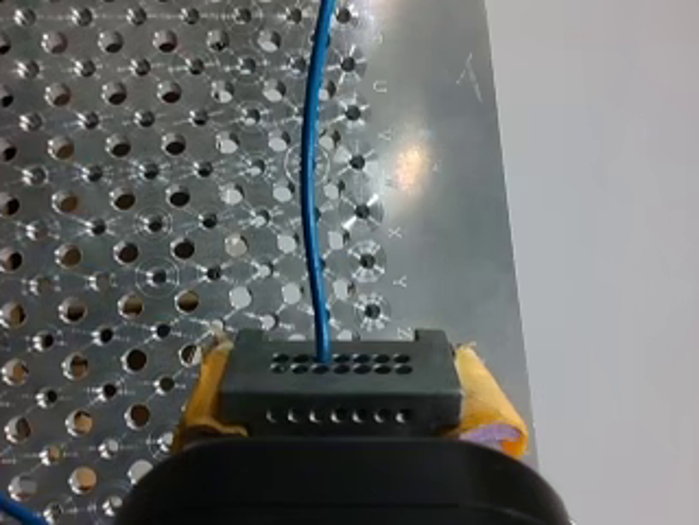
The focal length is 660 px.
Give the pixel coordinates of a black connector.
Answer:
(341, 383)

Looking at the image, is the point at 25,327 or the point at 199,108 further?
the point at 199,108

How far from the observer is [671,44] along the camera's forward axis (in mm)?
305

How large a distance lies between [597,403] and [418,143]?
13.2 centimetres

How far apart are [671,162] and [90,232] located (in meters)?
0.247

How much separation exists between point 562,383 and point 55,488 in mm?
199

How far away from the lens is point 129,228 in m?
0.241

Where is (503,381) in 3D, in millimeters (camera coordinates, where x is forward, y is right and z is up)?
(264, 62, -48)

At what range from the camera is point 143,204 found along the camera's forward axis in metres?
0.243

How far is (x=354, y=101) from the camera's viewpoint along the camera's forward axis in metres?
0.266

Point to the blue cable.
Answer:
(309,197)

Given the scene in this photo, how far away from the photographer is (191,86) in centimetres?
25.2

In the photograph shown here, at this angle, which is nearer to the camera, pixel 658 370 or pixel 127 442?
pixel 127 442

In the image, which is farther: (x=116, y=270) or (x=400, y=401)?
(x=116, y=270)

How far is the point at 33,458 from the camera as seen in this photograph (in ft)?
0.737

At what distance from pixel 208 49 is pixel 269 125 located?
37mm

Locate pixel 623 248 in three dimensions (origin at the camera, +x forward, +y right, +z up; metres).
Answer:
(0.288, 0.118, 0.006)

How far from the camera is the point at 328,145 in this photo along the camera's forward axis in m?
0.264

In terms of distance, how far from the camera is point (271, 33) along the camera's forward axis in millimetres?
263
